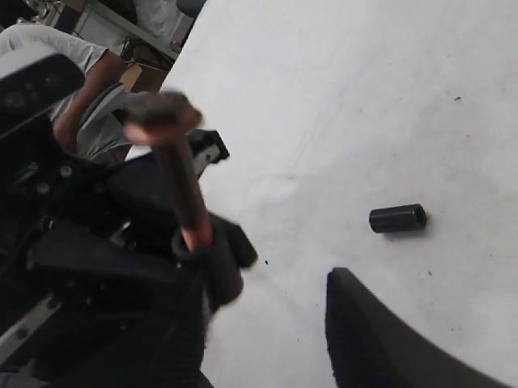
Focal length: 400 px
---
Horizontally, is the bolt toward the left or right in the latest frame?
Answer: Left
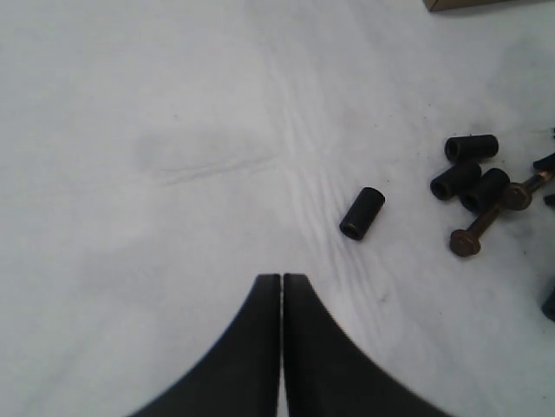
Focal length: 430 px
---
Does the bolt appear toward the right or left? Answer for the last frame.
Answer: Right
